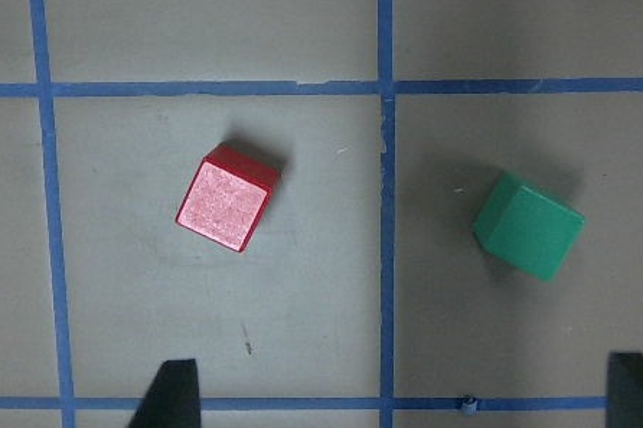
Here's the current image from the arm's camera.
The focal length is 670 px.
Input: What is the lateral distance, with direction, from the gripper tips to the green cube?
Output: Right by 10.1 centimeters.
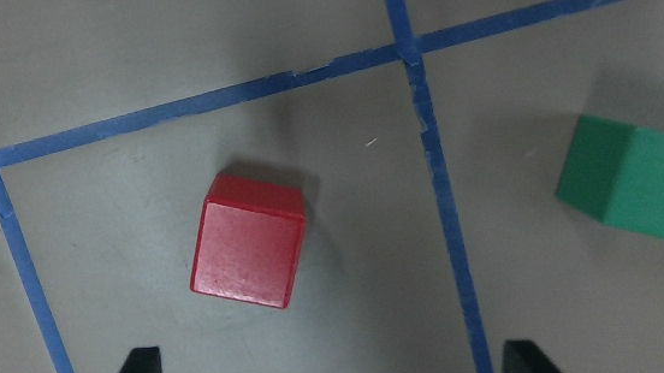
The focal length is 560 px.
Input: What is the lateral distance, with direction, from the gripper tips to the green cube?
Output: Right by 14.2 centimeters.
